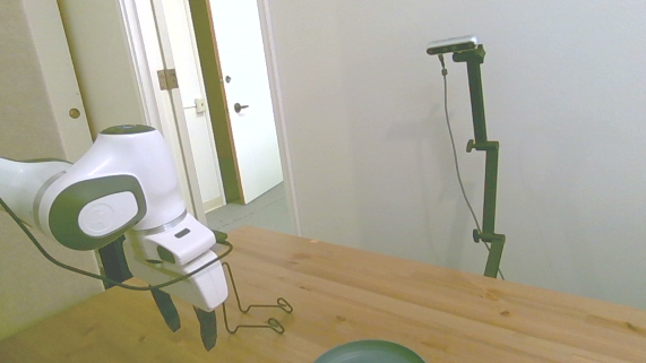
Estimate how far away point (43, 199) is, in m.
0.513
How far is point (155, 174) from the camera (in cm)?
57.4
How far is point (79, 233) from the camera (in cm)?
50.3
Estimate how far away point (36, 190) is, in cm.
53.4
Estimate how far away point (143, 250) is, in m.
0.602
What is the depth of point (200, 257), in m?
0.597
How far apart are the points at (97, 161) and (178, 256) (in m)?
0.152
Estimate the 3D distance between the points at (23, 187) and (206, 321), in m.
0.303
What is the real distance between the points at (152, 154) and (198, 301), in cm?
20.9
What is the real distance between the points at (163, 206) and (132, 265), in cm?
16.8
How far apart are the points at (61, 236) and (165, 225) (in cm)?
12.8
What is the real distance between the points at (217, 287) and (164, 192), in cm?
14.7
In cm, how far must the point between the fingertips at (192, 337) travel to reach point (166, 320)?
5.1
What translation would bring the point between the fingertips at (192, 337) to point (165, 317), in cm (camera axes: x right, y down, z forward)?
-4.6, -3.0, 0.8
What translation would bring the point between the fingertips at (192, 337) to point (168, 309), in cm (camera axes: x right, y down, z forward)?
-4.1, -4.3, 0.5
